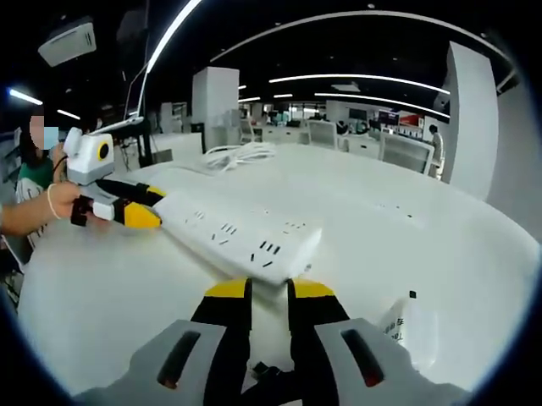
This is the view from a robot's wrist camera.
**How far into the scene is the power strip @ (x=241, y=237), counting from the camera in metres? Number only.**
0.162

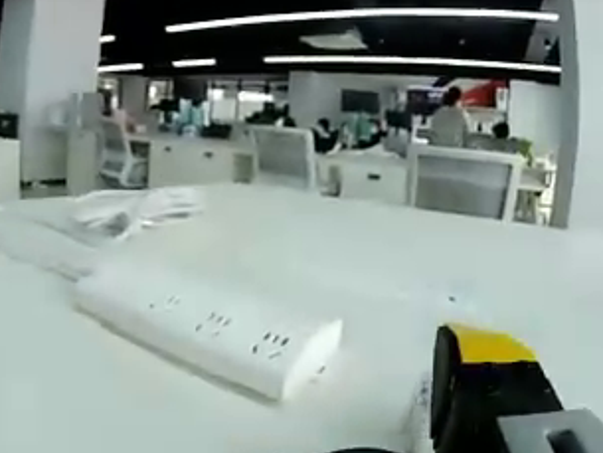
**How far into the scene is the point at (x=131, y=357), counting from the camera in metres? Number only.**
0.278

